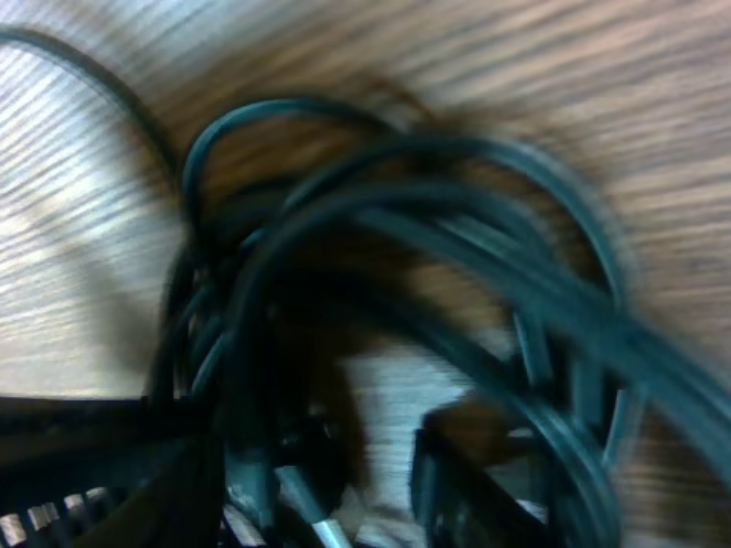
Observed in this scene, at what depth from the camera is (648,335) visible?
74mm

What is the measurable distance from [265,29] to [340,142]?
0.082ft

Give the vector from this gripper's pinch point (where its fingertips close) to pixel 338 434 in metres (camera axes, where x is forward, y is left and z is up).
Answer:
(0.017, -0.001, -0.002)

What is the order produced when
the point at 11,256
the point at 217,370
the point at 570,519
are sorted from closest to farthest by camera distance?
the point at 570,519, the point at 217,370, the point at 11,256

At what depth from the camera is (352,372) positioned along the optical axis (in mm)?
103

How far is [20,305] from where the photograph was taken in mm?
167

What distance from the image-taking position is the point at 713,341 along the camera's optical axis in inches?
2.80

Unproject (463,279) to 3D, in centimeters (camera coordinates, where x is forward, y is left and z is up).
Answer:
(8.4, -1.6, -0.1)

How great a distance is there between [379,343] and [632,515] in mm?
51

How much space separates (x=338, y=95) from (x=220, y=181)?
0.033 metres

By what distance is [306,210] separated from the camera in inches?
3.45

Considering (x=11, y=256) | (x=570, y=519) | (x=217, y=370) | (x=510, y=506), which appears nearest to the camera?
(x=510, y=506)

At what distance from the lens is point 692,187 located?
66mm

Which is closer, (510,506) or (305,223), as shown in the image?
(510,506)

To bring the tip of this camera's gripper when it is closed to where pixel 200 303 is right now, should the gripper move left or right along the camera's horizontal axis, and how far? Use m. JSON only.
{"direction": "left", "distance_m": 0.030}

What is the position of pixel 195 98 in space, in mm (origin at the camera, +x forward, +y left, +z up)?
(99, 35, 36)

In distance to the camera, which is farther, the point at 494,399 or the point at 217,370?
the point at 217,370

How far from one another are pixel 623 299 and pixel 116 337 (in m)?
0.133

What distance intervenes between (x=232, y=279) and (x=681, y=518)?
0.089 metres

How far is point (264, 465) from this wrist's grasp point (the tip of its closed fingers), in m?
0.020

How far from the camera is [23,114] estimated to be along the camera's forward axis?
0.130 m

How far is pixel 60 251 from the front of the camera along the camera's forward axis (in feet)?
0.469

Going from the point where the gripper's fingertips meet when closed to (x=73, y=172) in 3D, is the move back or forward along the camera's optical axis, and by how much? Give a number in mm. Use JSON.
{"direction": "forward", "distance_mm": 33}

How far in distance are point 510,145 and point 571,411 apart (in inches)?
1.68

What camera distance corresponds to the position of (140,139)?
111 millimetres

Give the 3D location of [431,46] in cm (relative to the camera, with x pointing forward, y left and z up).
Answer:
(7.5, -1.0, 3.4)
